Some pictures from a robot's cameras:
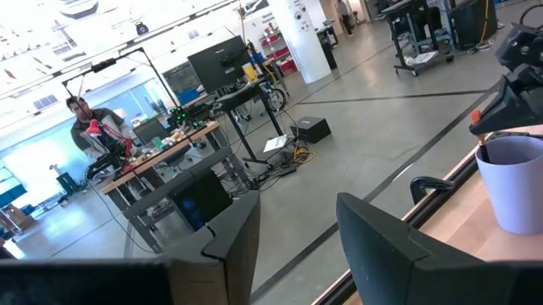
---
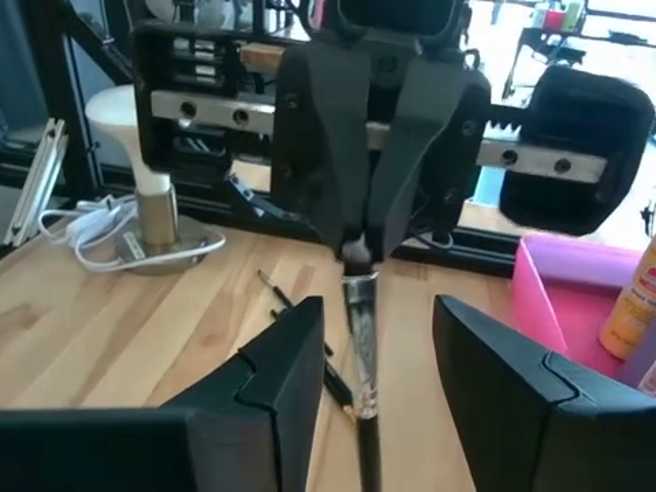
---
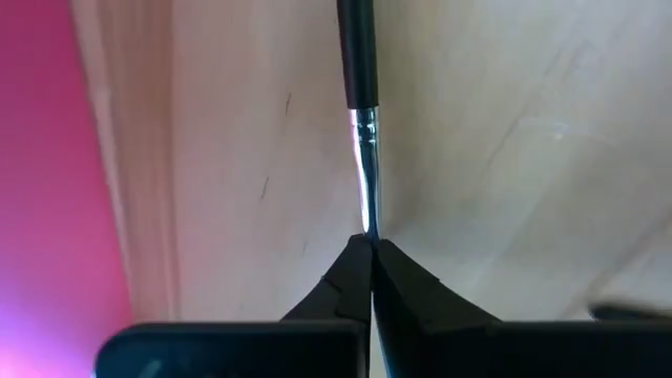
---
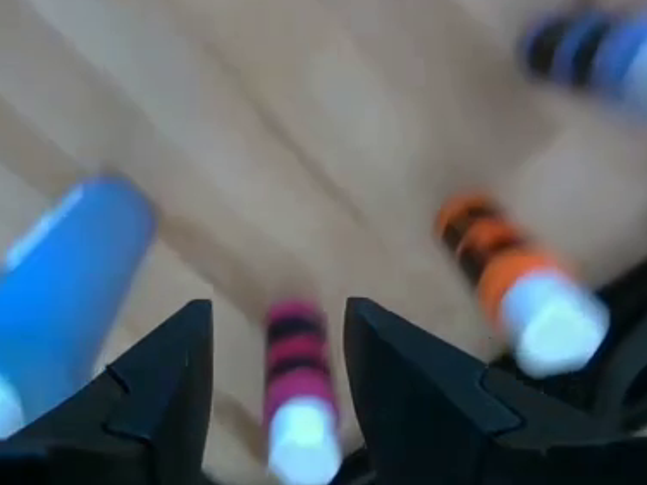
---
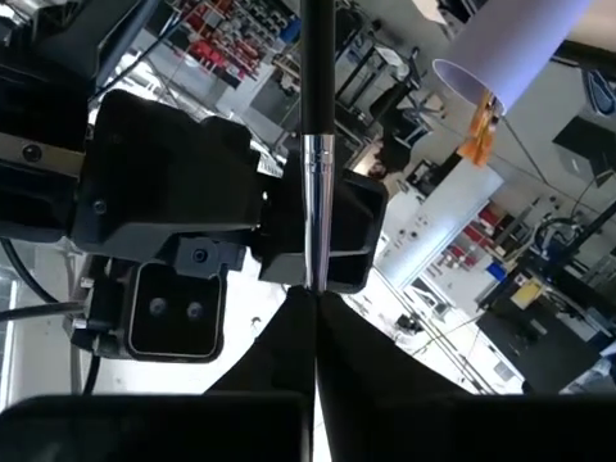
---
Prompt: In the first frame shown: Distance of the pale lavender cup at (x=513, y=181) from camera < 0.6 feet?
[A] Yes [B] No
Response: B

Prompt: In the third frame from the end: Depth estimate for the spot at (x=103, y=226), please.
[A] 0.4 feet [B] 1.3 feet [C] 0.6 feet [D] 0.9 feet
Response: A

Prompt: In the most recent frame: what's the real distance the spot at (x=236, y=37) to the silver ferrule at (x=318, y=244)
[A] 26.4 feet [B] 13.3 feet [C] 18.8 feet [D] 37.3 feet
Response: C

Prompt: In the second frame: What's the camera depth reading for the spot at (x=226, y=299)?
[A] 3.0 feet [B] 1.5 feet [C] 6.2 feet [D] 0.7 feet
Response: B

